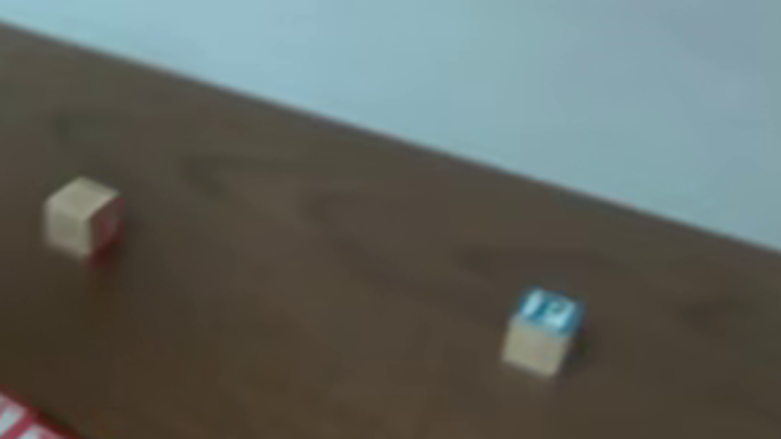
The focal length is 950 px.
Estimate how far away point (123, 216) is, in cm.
59.0
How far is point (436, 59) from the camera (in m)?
0.690
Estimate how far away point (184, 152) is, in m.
0.659
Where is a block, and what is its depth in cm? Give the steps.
Pixel: (547, 318)
Endpoints: (529, 370), (554, 296)
Apparent size = sqrt((554 - 529)**2 + (370 - 296)**2) = 78 px
Physical size ~ 4.1 cm
Distance from the camera = focal length * physical size / apparent size = 950 * 4.1 / 78 = 49.9 cm
